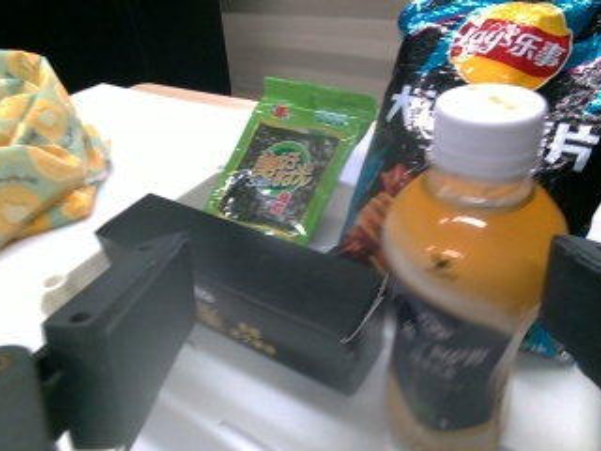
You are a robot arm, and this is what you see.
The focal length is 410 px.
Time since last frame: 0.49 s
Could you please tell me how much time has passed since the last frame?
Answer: 0.49 s
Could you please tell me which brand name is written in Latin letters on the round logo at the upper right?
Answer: Lay's
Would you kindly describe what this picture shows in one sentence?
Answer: A bottle of orange-brown drink with a white cap, a long black box, a green packet and a Lay's bag sit on a white surface, with a yellow patterned cloth at the left and dark gripper jaws at the edges.
Is the bottle at 466,282 nearer the camera than pixel 513,418 is? True or false?
Answer: true
How far off is pixel 543,87 from whoever took this picture in inches?
Answer: about 7.9 in
Quick one: depth of pixel 378,279 in inches?
Answer: about 8.4 in
